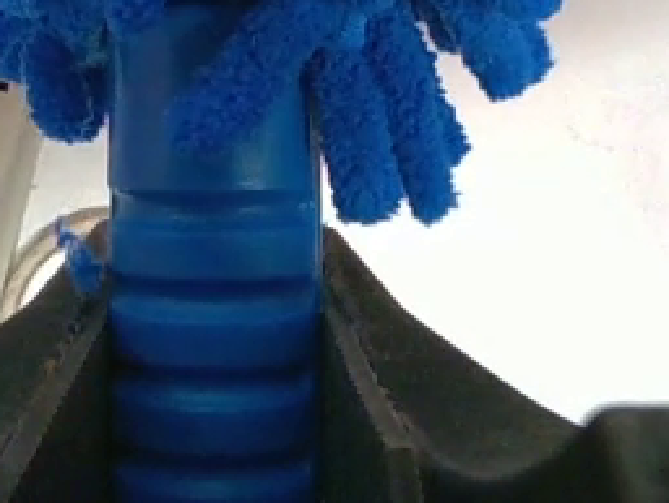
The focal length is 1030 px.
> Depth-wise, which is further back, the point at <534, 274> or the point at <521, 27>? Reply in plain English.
Of the point at <534, 274> and the point at <521, 27>, the one sitting further away is the point at <534, 274>.
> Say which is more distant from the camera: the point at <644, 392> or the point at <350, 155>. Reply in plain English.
Measured from the camera, the farther of the point at <644, 392> and the point at <350, 155> is the point at <644, 392>.
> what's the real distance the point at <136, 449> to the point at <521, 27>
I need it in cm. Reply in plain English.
The distance from the point at <136, 449> to the point at <521, 27> is 6.3 cm.
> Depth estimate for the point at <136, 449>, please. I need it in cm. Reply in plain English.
The distance between the camera and the point at <136, 449> comes out to 11.4 cm.
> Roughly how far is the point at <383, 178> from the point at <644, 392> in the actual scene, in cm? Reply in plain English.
In the real scene, the point at <383, 178> and the point at <644, 392> are separated by 38.4 cm, point to point.
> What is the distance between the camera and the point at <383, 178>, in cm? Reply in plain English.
The range from the camera to the point at <383, 178> is 11.2 cm.
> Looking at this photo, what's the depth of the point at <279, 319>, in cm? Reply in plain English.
The point at <279, 319> is at a depth of 11.4 cm.
